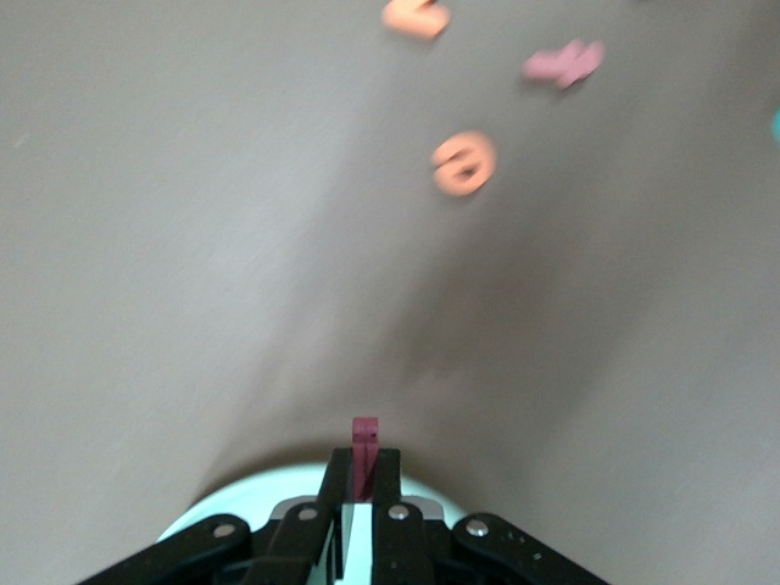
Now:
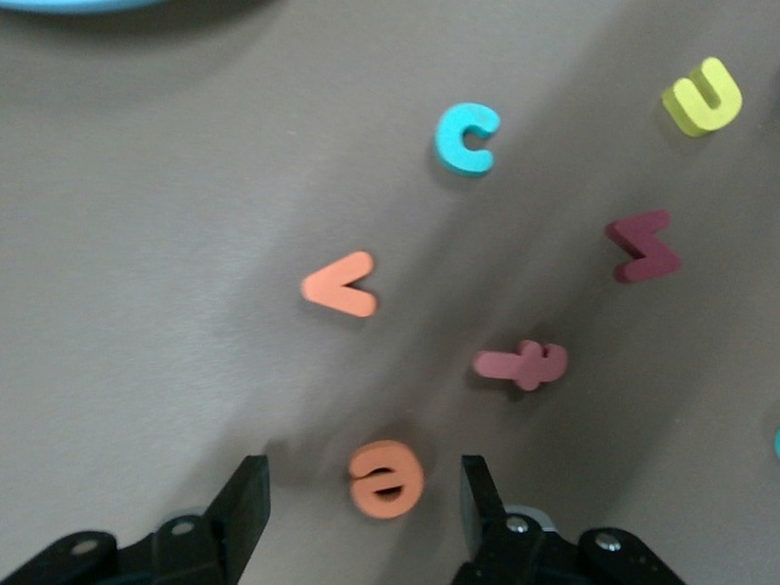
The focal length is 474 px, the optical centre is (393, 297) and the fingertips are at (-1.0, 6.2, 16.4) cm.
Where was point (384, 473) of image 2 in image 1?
[462, 155]
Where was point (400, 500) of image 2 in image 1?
[478, 174]
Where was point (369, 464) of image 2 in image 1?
[450, 149]
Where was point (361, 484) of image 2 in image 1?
[442, 170]
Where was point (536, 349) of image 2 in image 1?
[578, 44]
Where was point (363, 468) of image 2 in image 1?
[443, 157]
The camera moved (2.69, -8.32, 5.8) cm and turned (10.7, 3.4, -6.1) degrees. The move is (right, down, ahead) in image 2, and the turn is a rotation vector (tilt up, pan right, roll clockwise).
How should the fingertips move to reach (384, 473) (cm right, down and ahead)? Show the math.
Match in image 1: (462, 155)
Lens distortion: small
Corrected for the turn = (462, 155) rotated by (-10.7, -3.4, 6.1) degrees = (441, 254)
Shift in y = 254 - 473 = -219 px
Pixels from centre = 254 - 297 = -43 px
Depth = (focal length · move down - pixels from centre · move ahead) / shift = (474 · (-8.32) - (-43) · 5.8) / (-219) = (-3943.68 - (-249.4)) / (-219) = -3694.28 / (-219) = 16.9 cm
Right of the camera = (x - centre x) · depth / focal length = (384 - 393) · 16.9 / 474 = -0.3 cm
Down from the camera = (y - centre y) · depth / focal length = (473 - 297) · 16.9 / 474 = 6.3 cm
Offset = (right, down, depth) - fingertips = (-0.3, 6.3, 16.9) - (-1.0, 6.2, 16.4) = (0.7, 0.1, 0.5) cm
Would closing now pinch that exact spot? yes
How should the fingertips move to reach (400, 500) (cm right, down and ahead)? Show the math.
Match in image 1: (478, 174)
Lens distortion: small
Corrected for the turn = (478, 174) rotated by (-10.7, -3.4, 6.1) degrees = (455, 273)
Shift in y = 273 - 500 = -227 px
Pixels from centre = 273 - 297 = -24 px
Depth = (focal length · move down - pixels from centre · move ahead) / shift = (474 · (-8.32) - (-24) · 5.8) / (-227) = (-3943.68 - (-139.2)) / (-227) = -3804.48 / (-227) = 16.8 cm
Right of the camera = (x - centre x) · depth / focal length = (400 - 393) · 16.8 / 474 = 0.2 cm
Down from the camera = (y - centre y) · depth / focal length = (500 - 297) · 16.8 / 474 = 7.2 cm
Offset = (right, down, depth) - fingertips = (0.2, 7.2, 16.8) - (-1.0, 6.2, 16.4) = (1.2, 1.0, 0.4) cm
Would closing now pinch that exact spot? maybe
